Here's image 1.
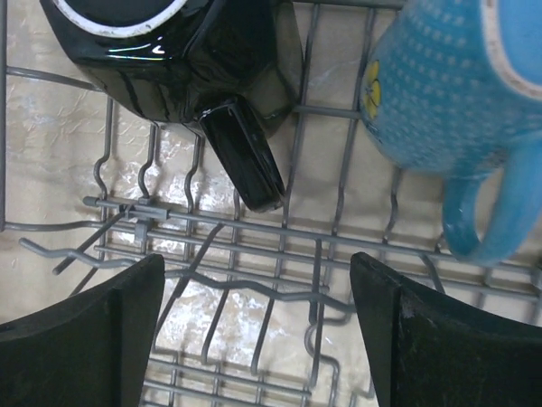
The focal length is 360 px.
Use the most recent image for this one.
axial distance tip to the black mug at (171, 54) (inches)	0.4
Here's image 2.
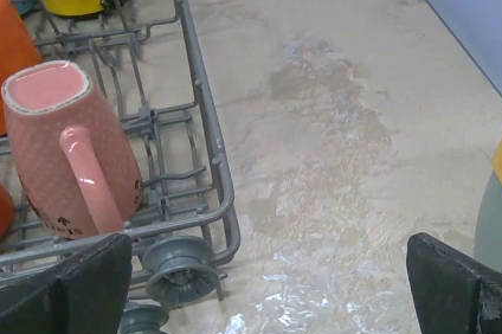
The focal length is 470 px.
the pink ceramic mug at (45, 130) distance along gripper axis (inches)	3.4
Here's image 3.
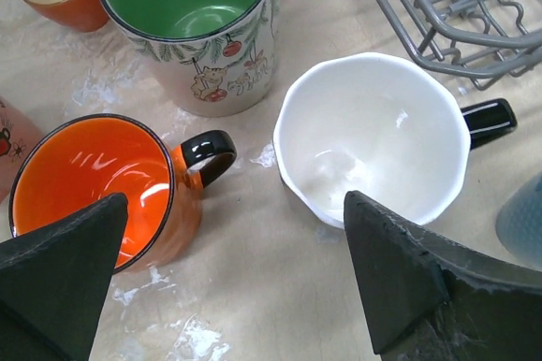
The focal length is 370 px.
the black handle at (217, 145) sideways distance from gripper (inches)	left by 0.5
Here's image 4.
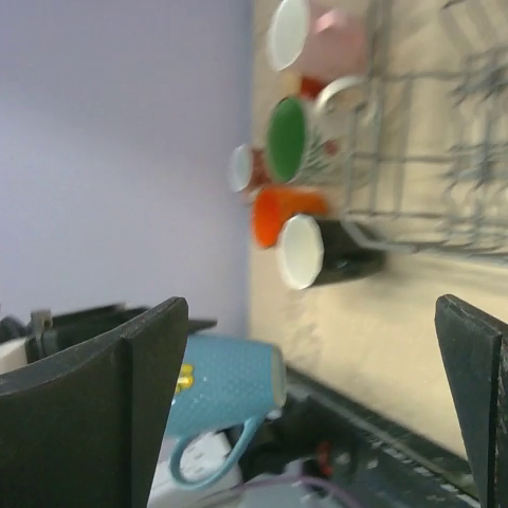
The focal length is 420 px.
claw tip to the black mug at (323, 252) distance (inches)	11.6
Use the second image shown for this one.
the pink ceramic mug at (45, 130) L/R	left
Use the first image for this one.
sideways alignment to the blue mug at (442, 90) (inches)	right by 2.2
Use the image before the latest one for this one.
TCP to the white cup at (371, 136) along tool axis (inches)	2.0
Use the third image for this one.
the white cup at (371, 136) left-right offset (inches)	right by 2.8
